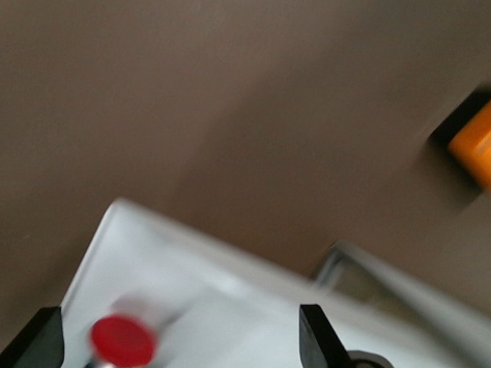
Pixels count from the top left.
From the fingertips, how far forward (along the gripper axis) is the red button at 123,342? Roughly is fine. Answer: Roughly 58 mm ahead of the tips.
How far do I need to slide sideways to line up with the red button at 123,342? Roughly is fine. Answer: For the red button at 123,342: 36 mm left.
Determine, in the wrist camera frame, whether the TCP must shift up or down to point straight at the red button at 123,342. Answer: Move the hand down.
